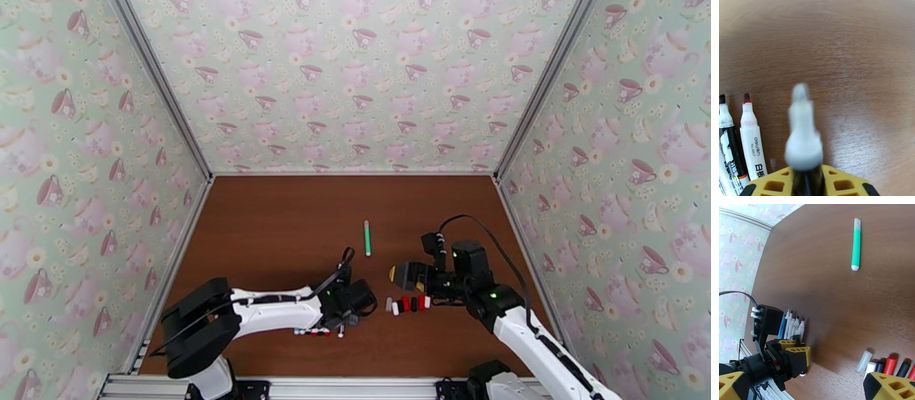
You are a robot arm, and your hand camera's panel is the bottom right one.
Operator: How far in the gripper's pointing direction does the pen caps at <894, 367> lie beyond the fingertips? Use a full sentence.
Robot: Moving straight along its axis, the tool tip reaches the level of the pen caps at <894, 367> after 0.047 m.
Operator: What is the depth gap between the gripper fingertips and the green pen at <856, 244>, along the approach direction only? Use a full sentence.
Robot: Looking down the gripper's axis, the fingertips are behind the green pen at <856, 244> by 0.214 m.
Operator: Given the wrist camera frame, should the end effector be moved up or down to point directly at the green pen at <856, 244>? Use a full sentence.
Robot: In this camera frame, the fingers aim at the green pen at <856, 244> once they move up.
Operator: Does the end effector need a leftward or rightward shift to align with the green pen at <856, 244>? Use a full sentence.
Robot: Relative to my fingers, the green pen at <856, 244> is on my right.
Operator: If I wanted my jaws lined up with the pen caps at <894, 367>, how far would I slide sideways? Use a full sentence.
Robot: The TCP must translate sideways to align with the pen caps at <894, 367>, by 0.123 m right.
